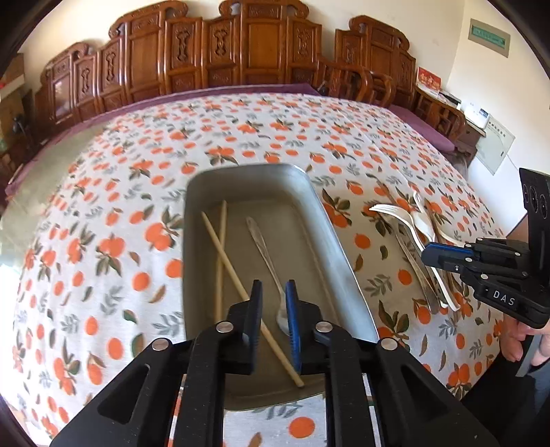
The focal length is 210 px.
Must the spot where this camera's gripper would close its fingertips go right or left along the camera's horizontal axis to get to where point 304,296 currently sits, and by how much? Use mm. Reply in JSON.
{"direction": "right", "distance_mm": 28}

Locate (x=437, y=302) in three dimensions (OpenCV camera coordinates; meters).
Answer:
(0.192, 0.081, 0.186)

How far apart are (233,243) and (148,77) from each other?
1296mm

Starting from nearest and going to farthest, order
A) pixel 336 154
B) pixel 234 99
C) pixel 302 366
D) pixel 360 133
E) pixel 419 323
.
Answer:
pixel 302 366 < pixel 419 323 < pixel 336 154 < pixel 360 133 < pixel 234 99

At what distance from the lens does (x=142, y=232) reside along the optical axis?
0.702 feet

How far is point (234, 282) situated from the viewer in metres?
0.183

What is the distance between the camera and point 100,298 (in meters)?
0.159

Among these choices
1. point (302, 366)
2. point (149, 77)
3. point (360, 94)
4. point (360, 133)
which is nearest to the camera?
point (302, 366)

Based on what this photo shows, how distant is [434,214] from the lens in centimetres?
28.0

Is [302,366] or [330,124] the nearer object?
[302,366]

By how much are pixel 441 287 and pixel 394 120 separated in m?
0.616

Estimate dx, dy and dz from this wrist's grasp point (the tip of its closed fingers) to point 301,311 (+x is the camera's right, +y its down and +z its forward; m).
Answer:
(0.012, -0.001, -0.043)

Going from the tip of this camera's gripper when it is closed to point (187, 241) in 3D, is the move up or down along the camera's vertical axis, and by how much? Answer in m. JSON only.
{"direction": "up", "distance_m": 0.029}

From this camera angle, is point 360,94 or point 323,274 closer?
point 323,274

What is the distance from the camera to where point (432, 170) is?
0.376 m

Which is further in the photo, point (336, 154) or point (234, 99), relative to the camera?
point (234, 99)

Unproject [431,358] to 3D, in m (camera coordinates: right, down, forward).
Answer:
(0.164, 0.131, 0.146)

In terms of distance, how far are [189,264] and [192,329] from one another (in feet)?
0.173

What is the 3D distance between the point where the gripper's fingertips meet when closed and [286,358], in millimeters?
68

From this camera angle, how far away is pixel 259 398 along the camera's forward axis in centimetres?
12.8

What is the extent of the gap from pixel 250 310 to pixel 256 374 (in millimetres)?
97

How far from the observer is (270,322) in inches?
6.67

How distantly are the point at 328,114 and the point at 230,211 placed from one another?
16.54 inches

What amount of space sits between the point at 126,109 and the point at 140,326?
1.229 m

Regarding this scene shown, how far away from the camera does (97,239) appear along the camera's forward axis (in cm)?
20.1

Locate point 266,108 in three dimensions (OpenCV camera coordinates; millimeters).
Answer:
(-20, -309, 457)

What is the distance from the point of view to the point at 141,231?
21.5 cm
